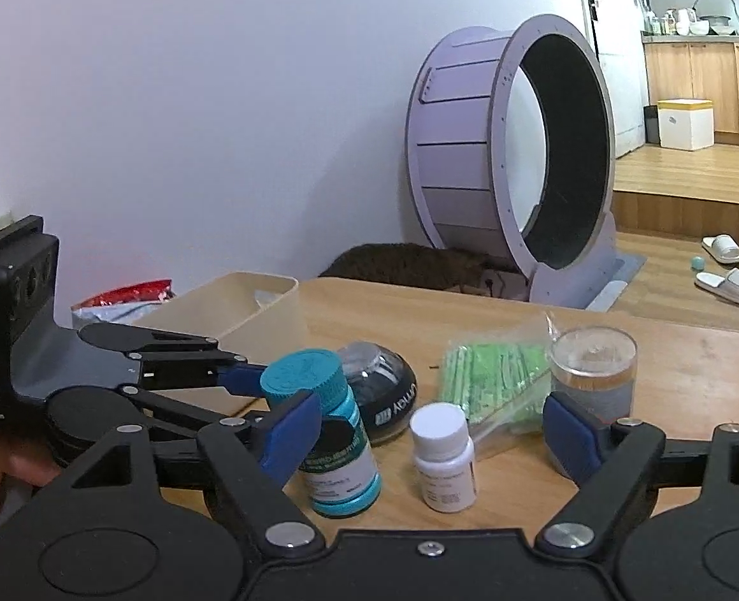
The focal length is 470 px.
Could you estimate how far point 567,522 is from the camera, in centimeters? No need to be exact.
6
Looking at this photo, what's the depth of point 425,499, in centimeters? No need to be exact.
25
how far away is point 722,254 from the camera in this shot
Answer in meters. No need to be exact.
1.36
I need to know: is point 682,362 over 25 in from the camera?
no
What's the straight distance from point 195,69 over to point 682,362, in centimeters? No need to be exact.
103
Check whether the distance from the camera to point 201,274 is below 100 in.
yes
